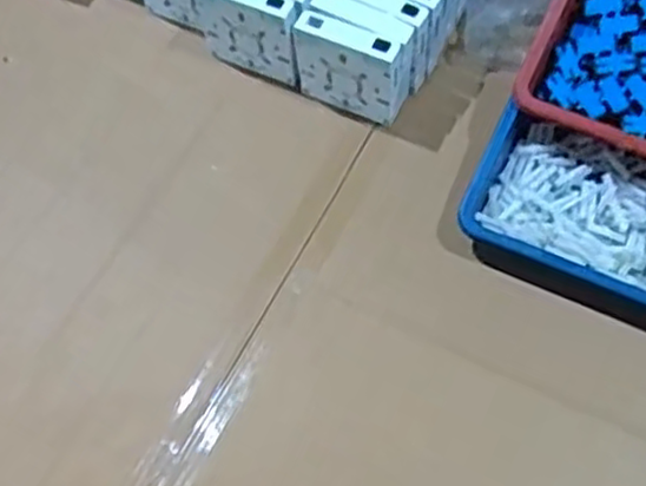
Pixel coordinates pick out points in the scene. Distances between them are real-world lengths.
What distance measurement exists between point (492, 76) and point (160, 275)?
0.33 meters

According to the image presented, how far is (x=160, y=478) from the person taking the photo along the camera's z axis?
55.8 cm

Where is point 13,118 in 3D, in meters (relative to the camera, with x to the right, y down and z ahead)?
(-0.274, -0.110, 0.716)

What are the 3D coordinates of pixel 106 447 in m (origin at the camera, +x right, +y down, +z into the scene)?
(-0.154, 0.146, 0.571)

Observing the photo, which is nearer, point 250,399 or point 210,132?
point 250,399

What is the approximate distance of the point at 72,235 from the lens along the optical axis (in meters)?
0.66

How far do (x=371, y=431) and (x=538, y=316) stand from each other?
0.15 meters

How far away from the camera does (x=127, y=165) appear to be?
27.43 inches

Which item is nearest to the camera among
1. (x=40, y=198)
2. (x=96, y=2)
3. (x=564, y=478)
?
(x=564, y=478)

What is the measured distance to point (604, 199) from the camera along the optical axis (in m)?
0.61

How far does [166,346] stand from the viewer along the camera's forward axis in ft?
1.99

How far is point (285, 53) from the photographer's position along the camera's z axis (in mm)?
671

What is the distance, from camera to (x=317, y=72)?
26.16 inches

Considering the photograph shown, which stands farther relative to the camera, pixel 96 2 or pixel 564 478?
pixel 96 2

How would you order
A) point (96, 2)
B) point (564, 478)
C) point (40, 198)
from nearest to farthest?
point (564, 478)
point (40, 198)
point (96, 2)

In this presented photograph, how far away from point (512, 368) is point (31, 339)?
0.37m

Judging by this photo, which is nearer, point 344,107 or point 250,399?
point 250,399

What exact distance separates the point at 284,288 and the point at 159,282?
101mm

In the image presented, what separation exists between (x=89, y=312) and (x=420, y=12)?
1.148 ft

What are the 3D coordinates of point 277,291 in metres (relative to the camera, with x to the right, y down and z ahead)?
(-0.035, 0.038, 0.619)

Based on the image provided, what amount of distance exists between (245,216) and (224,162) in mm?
63

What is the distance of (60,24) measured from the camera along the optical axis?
761 millimetres

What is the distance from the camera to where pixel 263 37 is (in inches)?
26.34
